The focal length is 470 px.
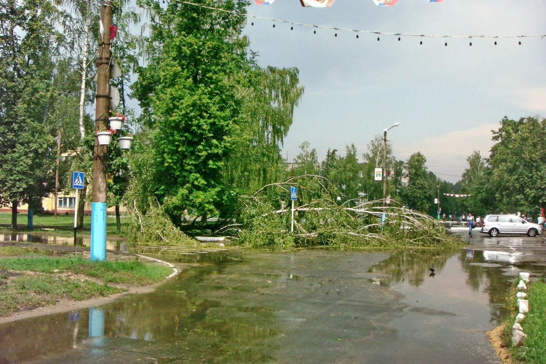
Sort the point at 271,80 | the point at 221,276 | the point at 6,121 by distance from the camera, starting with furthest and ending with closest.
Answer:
the point at 271,80
the point at 6,121
the point at 221,276

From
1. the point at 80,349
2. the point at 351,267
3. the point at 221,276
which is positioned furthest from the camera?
the point at 351,267

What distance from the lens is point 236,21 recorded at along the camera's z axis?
25906 millimetres

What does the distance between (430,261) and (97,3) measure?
25.3 meters

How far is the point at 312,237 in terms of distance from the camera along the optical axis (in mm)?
23953

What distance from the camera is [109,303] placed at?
370 inches

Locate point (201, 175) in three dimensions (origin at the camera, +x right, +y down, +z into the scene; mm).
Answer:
(-3613, -339, 24156)

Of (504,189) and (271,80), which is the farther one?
(504,189)

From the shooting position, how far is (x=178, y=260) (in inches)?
671

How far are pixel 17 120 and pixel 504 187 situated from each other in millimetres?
53899

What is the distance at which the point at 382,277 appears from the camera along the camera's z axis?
13914 mm

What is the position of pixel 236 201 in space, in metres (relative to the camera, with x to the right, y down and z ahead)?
(-1.99, 1.06, 25.61)

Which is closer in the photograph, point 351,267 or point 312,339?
point 312,339

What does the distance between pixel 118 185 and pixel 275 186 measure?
9.08m

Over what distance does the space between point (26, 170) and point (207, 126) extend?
13515 millimetres

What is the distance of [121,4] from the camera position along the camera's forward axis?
3106 centimetres

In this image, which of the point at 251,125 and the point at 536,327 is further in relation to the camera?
the point at 251,125

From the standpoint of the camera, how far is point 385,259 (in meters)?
18.9

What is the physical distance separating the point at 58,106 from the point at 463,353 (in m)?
30.6

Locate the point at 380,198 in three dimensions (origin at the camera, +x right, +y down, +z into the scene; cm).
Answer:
(1451, 217, 6412)

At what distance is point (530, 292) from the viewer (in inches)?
413

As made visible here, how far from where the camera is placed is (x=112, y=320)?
26.3 ft

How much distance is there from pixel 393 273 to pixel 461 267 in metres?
3.58
